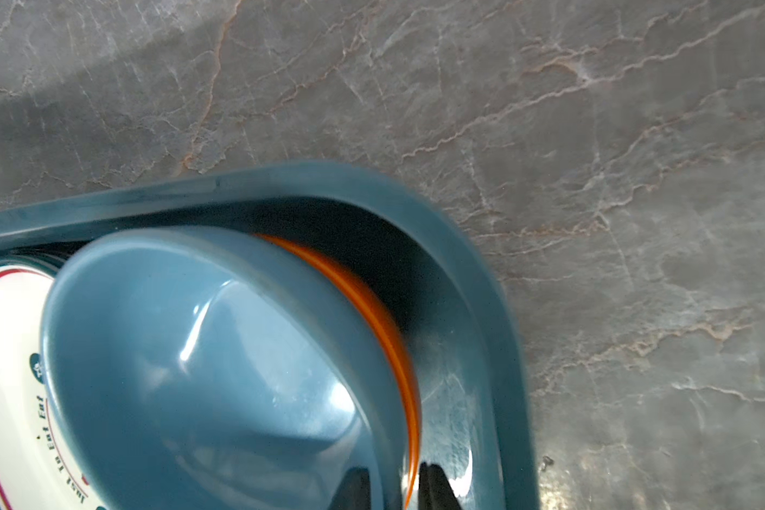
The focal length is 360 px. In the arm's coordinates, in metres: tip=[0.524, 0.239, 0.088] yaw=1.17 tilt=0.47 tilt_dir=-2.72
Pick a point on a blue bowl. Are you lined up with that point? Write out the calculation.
Blue bowl: at (198, 381)
Where the gripper would land: (387, 482)
Offset right in the picture ≈ -0.079 m
Offset up in the picture ≈ 0.008 m
Picture right, in the arm's axes = (cos(yaw), sin(yaw)) = (cos(1.17), sin(1.17)) = (0.390, 0.921)
Picture up, in the arm's axes = (-sin(yaw), cos(yaw)) = (-0.921, 0.390)
Move = offset right × picture right + offset up × picture up = -0.079 × (0.390, 0.921) + 0.008 × (-0.921, 0.390) = (-0.038, -0.070) m
Goal = tip + move = (0.524, 0.239) + (-0.038, -0.070) = (0.486, 0.169) m
Length of the move = √((-0.038)² + (-0.070)²) = 0.080 m
Lined up (within 0.02 m)? 0.080 ≥ 0.02, so no
